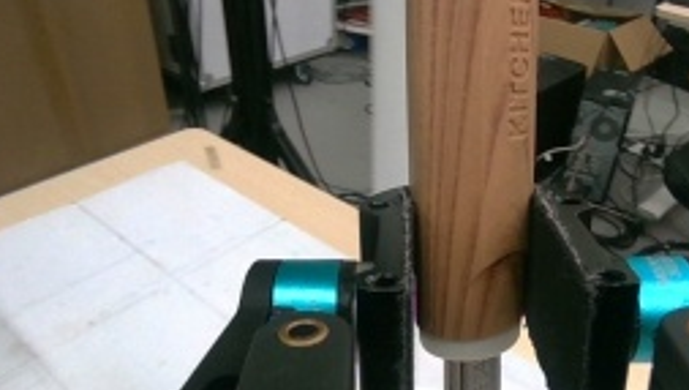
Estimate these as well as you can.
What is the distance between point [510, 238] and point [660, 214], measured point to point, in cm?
Roughly 180.1 cm.
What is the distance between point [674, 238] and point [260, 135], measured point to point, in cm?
Roughly 119.8 cm.
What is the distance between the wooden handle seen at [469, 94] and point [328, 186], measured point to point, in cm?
Roughly 182.7 cm.
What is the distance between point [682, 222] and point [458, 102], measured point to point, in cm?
Roughly 189.3 cm.
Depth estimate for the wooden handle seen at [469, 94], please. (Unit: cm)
About 8.9 cm from the camera.
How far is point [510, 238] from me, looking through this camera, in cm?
Its depth is about 9.4 cm.
